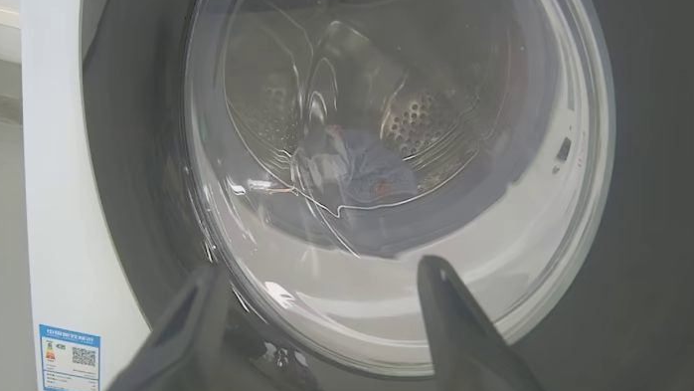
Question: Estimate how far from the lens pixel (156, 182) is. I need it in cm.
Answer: The distance between the lens and pixel (156, 182) is 41.7cm.

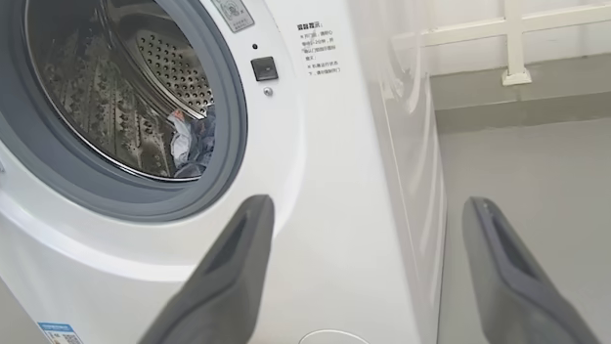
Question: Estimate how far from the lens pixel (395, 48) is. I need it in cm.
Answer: The distance between the lens and pixel (395, 48) is 54.8cm.

